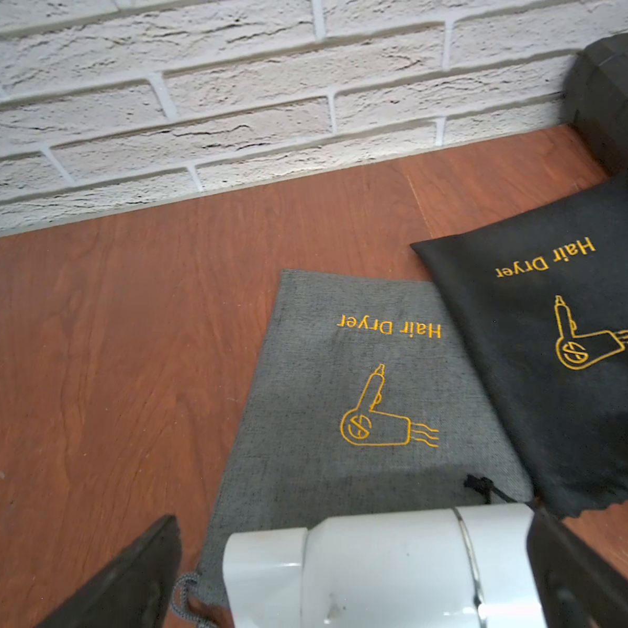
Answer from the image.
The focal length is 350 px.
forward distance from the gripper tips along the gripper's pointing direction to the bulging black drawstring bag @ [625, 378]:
0.159 meters
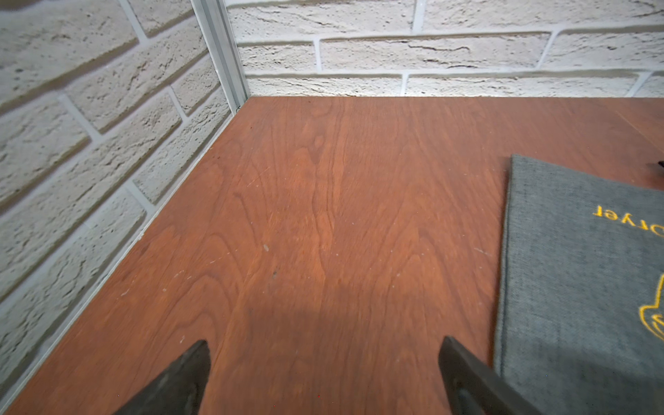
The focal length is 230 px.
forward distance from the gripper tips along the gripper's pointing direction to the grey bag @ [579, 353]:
0.027 meters
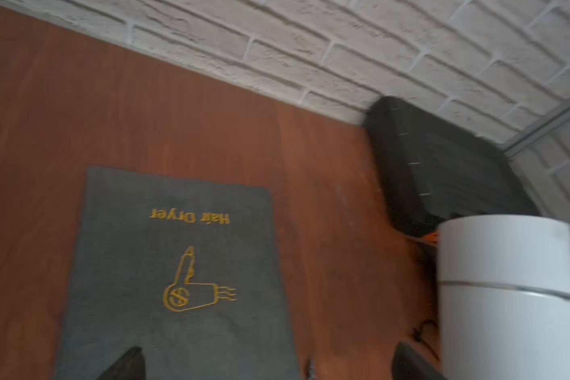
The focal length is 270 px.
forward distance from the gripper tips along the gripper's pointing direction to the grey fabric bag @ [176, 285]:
0.146 meters
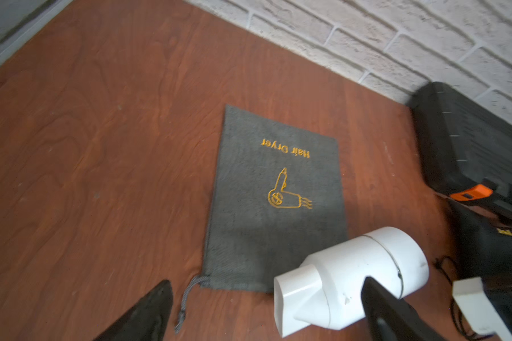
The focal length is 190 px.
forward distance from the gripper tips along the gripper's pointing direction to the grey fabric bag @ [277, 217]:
0.156 meters
